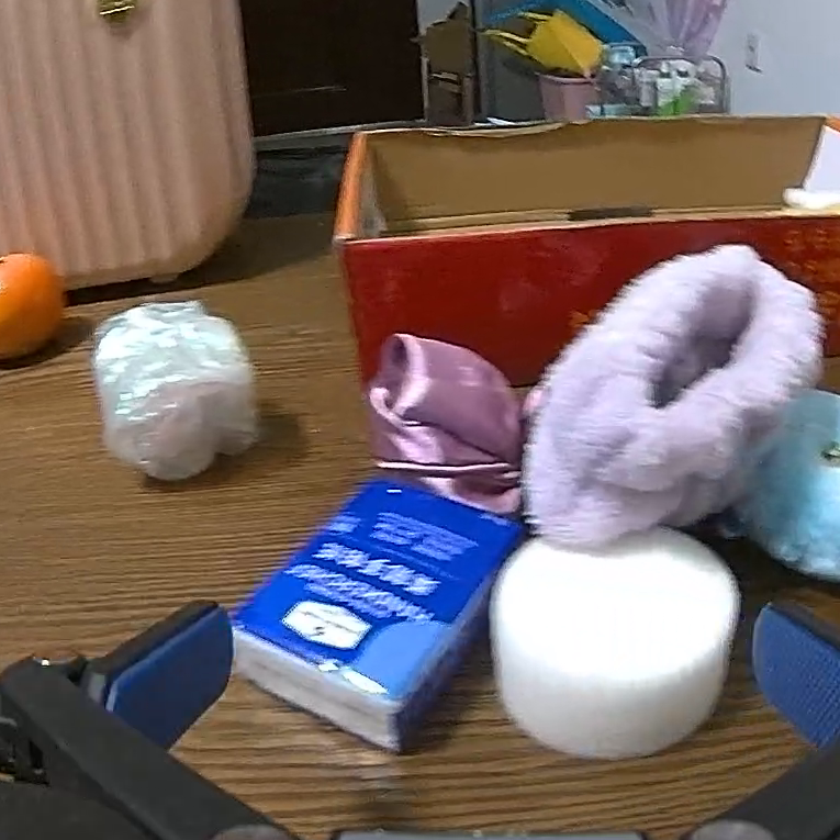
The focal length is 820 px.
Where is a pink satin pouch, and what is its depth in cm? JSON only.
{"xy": [444, 422], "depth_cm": 24.7}
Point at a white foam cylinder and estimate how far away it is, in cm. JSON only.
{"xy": [611, 639], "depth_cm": 18.3}
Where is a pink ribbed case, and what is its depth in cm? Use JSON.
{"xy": [17, 102], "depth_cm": 39.3}
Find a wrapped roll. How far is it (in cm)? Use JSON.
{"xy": [175, 384], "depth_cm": 27.6}
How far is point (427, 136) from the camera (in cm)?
50.4
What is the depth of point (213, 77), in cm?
43.3
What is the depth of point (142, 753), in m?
0.073
